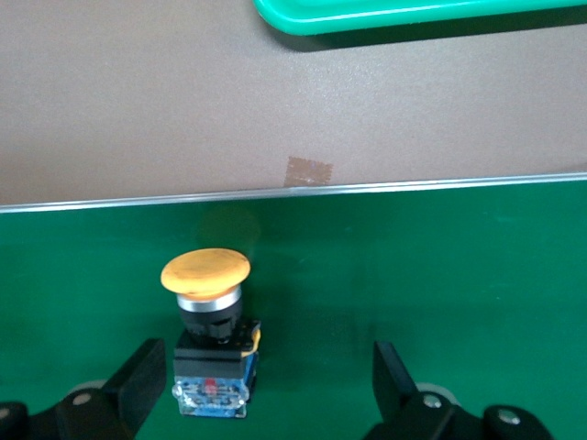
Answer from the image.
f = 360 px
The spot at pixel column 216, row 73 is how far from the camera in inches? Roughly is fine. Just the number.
9
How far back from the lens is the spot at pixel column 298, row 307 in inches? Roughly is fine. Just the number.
7
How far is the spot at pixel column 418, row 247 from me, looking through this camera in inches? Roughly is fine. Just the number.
7
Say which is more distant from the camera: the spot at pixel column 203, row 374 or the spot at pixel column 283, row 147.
spot at pixel column 283, row 147
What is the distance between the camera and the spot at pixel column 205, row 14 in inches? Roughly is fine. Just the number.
9
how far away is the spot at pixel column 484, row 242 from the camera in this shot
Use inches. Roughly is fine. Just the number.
7
